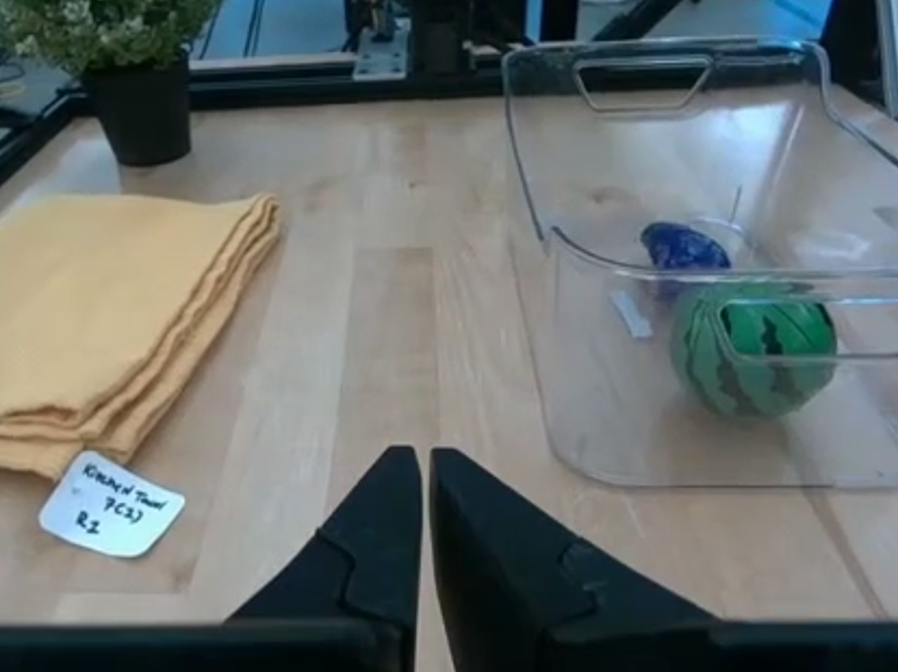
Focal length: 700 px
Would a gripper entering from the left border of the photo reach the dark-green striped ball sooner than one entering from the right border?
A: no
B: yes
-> A
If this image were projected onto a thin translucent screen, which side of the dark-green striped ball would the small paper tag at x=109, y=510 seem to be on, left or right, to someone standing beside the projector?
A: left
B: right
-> A
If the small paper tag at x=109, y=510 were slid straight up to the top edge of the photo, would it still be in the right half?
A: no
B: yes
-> A
